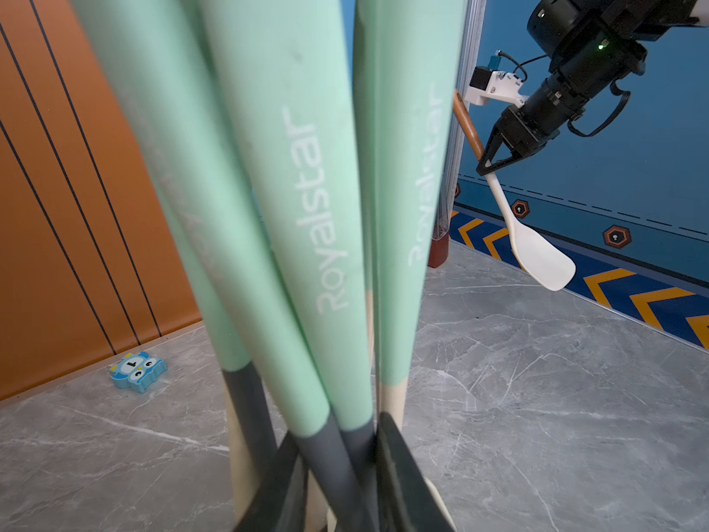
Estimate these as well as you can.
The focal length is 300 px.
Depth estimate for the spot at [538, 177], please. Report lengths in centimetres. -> 70.8 cm.
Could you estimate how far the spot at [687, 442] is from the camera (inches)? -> 15.0 in.
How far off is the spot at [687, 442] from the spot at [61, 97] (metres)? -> 0.875 m.
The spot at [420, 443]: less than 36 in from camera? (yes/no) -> Yes.
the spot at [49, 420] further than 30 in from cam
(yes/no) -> No.
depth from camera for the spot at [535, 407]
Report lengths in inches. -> 16.3 in.
